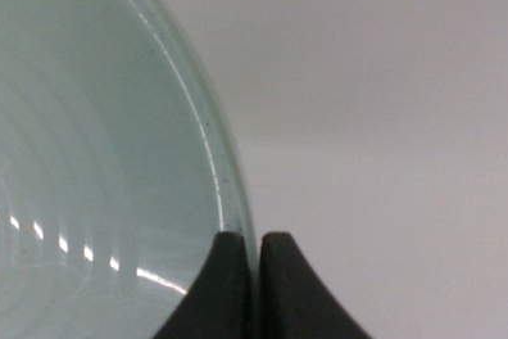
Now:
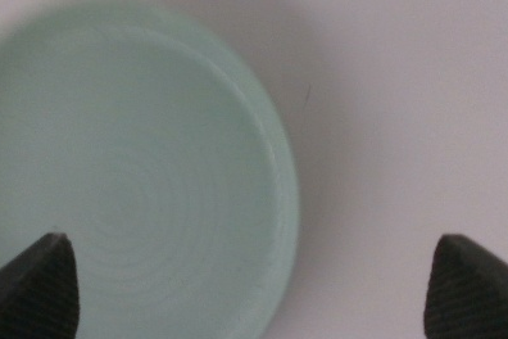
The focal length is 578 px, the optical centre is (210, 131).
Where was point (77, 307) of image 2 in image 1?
on the gripper
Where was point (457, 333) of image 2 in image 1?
on the gripper
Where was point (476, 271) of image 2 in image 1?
on the gripper
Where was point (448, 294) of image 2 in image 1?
on the gripper
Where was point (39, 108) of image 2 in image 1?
out of view
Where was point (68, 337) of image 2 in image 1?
on the gripper
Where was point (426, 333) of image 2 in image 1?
on the gripper
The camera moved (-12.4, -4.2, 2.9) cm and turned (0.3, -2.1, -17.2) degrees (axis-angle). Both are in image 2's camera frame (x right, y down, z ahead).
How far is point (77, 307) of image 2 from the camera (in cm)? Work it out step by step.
In image 1: it moves with the camera, so can't triangulate
Estimated depth ≈ 12.4 cm
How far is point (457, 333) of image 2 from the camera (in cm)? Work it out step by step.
In image 1: it moves with the camera, so can't triangulate
Estimated depth ≈ 10.5 cm
